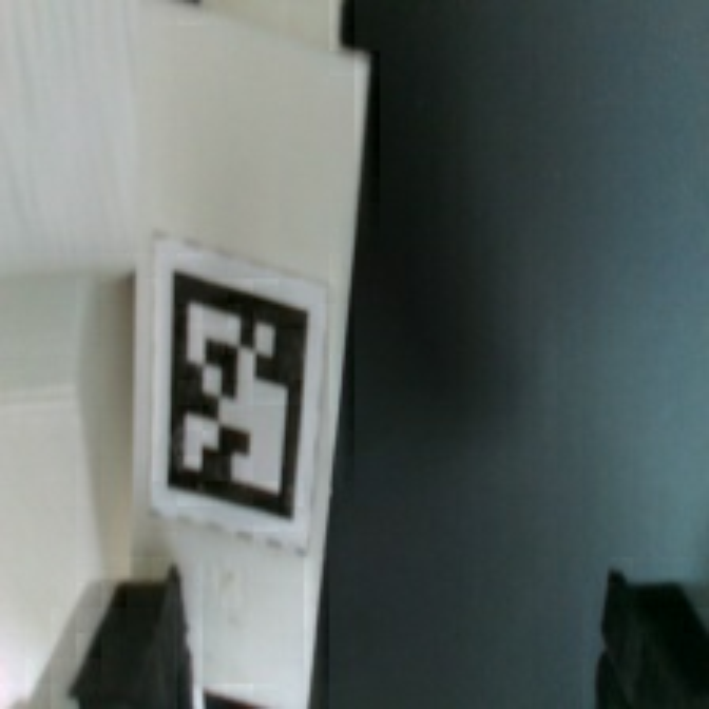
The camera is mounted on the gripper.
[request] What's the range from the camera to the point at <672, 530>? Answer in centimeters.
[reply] About 11.2 cm.
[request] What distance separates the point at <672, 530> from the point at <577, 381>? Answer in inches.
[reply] About 1.2 in.
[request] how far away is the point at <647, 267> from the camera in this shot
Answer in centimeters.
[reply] About 10.1 cm.
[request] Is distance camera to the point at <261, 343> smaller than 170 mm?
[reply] Yes.
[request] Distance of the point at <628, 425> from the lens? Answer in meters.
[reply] About 0.108 m.
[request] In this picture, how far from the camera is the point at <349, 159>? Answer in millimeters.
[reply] About 74 mm.
